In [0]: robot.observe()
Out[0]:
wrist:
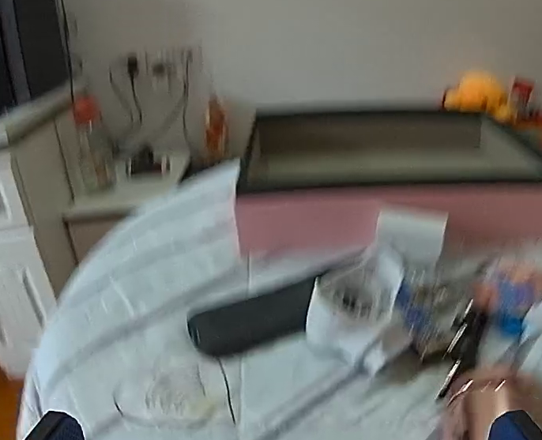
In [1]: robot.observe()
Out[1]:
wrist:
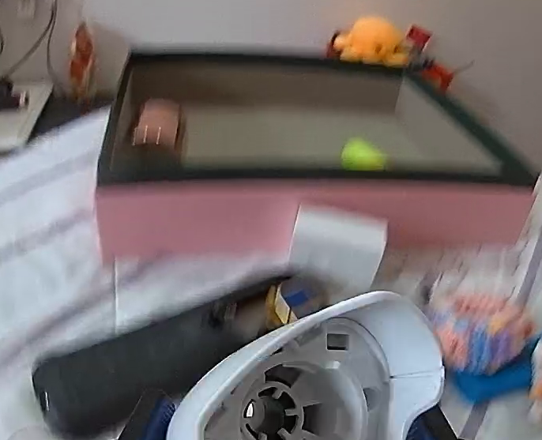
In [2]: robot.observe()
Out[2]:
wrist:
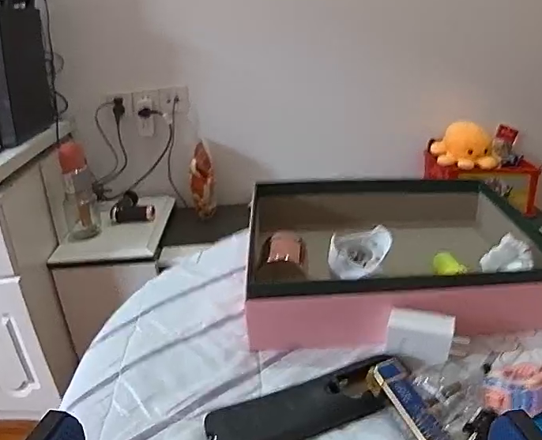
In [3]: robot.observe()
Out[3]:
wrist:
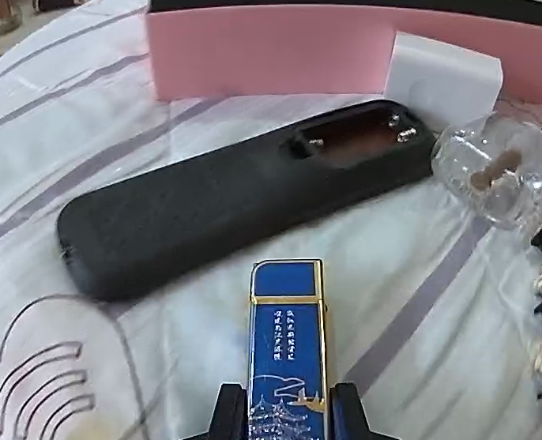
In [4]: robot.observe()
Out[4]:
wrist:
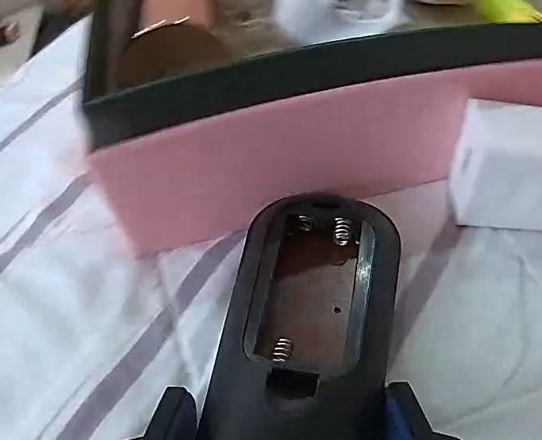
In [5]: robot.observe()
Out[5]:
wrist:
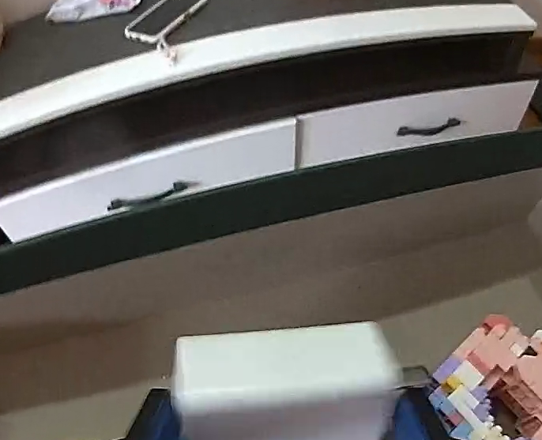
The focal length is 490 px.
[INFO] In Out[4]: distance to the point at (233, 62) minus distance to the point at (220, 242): -1.4 inches
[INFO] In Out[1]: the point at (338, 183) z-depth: 10.4 inches
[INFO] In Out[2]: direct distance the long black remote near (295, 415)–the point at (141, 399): 4.3 inches
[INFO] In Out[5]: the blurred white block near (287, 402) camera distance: 3.7 inches
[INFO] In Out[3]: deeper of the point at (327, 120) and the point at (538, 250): the point at (327, 120)
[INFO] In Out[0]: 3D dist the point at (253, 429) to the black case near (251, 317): 3.2 inches
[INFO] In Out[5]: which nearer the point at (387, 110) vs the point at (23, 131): the point at (23, 131)
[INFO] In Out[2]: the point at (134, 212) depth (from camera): 52.3 inches
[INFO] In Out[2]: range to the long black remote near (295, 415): 11.3 inches
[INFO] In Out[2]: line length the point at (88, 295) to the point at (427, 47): 47.5 inches
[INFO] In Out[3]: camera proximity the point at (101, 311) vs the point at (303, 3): the point at (101, 311)
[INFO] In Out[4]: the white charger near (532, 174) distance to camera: 4.9 inches
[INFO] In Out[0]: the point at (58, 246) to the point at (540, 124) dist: 54.3 inches
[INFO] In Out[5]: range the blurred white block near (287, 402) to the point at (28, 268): 3.0 inches
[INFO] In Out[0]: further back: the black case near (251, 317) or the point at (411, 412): the black case near (251, 317)
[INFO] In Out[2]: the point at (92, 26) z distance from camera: 51.5 inches
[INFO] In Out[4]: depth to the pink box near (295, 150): 5.3 inches
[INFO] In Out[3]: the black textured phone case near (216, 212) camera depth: 6.1 inches
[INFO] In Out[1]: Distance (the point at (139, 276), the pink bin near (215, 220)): 2.0 inches
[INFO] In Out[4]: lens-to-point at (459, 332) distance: 4.9 inches
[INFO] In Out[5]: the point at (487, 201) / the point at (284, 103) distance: 28.6 inches
